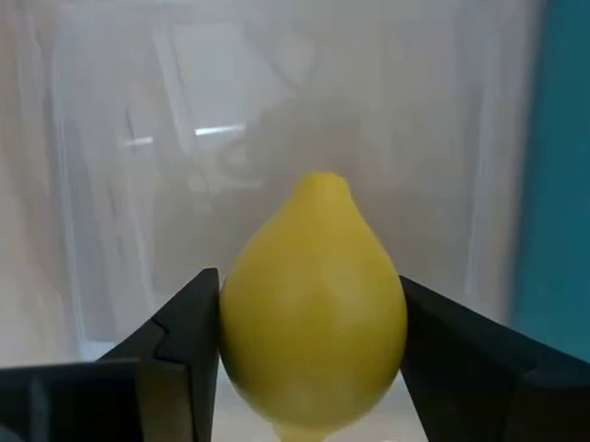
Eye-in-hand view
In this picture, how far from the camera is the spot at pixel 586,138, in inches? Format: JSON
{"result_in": 4.4}
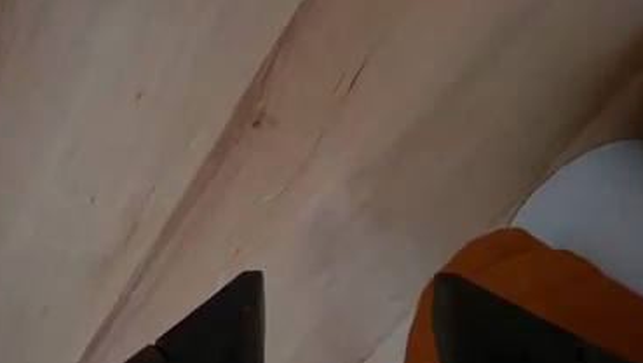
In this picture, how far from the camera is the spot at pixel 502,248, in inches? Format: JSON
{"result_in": 7.5}
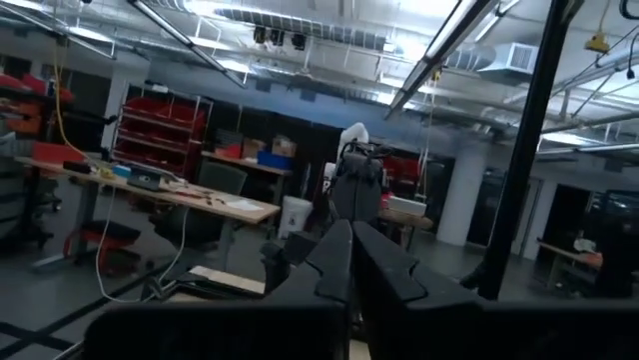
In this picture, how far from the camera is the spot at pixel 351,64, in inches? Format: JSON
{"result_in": 171.5}
